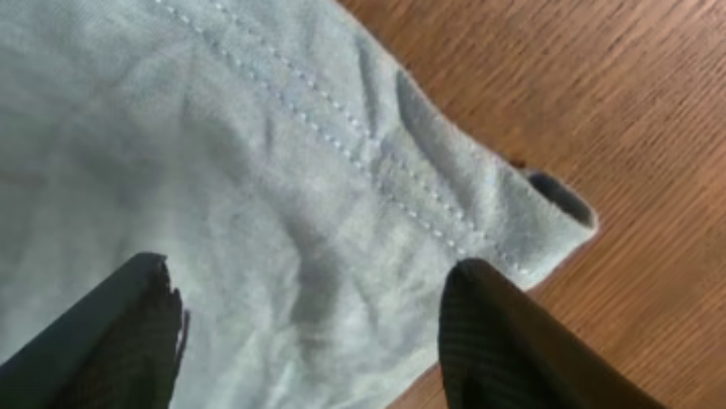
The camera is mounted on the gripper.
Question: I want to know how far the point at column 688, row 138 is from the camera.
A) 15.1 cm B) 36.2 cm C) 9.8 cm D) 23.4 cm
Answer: A)

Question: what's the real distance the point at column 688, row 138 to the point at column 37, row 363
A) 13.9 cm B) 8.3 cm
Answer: A)

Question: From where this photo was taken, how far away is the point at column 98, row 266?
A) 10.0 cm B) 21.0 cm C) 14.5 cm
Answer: C)

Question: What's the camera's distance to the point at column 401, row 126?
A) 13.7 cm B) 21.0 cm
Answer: A)

